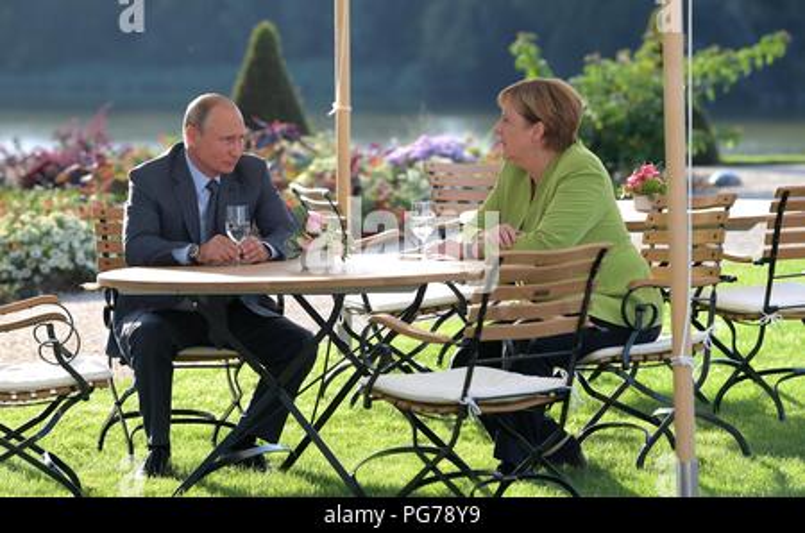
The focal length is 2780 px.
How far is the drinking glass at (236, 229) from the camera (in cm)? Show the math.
Opposite edges: (240, 204), (240, 261)
Real size ≈ 16.8 cm
Apparent size = 261 − 204 = 57 px
Depth = focal length × real size / apparent size = 2780 × 16.8 / 57 = 819.4 cm
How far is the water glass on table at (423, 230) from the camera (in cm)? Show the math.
Opposite edges: (420, 201), (423, 254)
Real size ≈ 16.6 cm
Apparent size = √((423 − 420)² + (254 − 201)²) = 53 px
Depth = focal length × real size / apparent size = 2780 × 16.6 / 53 = 870.7 cm
